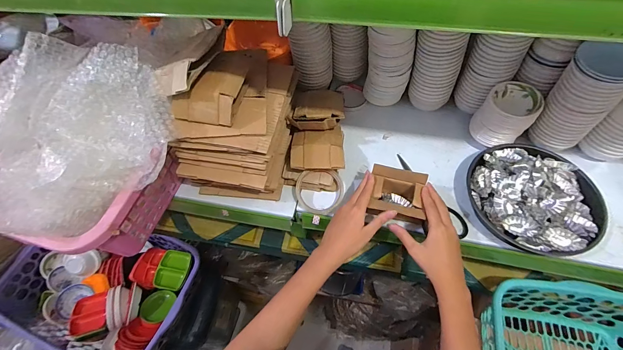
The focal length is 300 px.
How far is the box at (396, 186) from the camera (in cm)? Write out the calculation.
Edge pixels: (367, 205), (425, 217)
Real span: about 10.3 cm
Span in pixels = sqrt((425 - 367)^2 + (217 - 205)^2) = 59 px
Distance from the camera = focal length * real span / span in pixels = 300 * 10.3 / 59 = 52.4 cm
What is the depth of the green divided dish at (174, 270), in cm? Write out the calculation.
Edge pixels: (178, 250), (166, 289)
Real span: about 10.9 cm
Span in pixels = sqrt((178 - 166)^2 + (289 - 250)^2) = 41 px
Distance from the camera = focal length * real span / span in pixels = 300 * 10.9 / 41 = 79.8 cm
